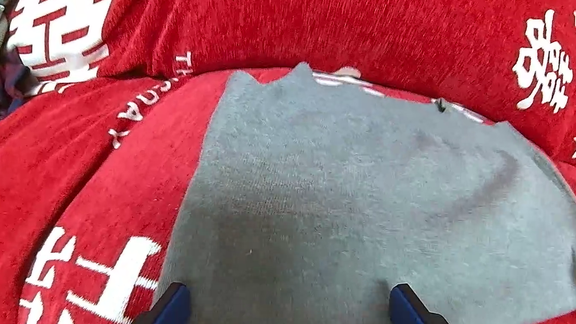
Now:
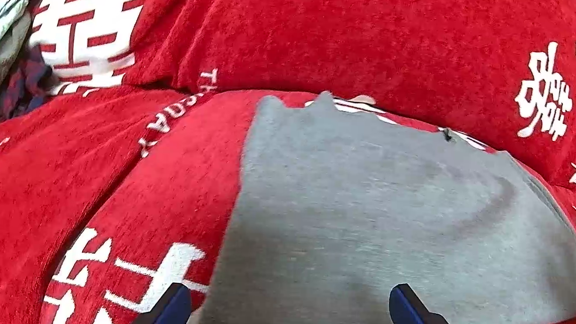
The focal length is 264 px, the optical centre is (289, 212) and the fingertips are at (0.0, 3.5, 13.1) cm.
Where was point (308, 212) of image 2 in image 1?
[274, 196]
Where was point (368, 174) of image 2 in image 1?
[349, 149]
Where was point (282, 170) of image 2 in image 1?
[245, 150]
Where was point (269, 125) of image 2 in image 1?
[235, 102]
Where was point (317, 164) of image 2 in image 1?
[288, 140]
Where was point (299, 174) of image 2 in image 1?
[266, 152]
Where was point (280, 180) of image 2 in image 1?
[243, 161]
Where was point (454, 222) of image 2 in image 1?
[451, 201]
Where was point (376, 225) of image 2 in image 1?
[355, 208]
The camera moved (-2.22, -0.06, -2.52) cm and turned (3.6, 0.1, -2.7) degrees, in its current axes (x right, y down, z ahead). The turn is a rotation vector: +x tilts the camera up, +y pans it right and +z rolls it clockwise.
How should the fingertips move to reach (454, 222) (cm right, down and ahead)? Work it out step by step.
Same point in image 1: (451, 201)
Lens distortion: too large to triangulate
Depth by eye ≈ 18.9 cm
Right of the camera ≈ 13.7 cm
Down from the camera ≈ 0.8 cm
From the fingertips = (right, down, depth) - fingertips = (13.7, 0.8, 18.9) - (0.0, 3.5, 13.1) = (13.7, -2.7, 5.8) cm
Between the fingers? no
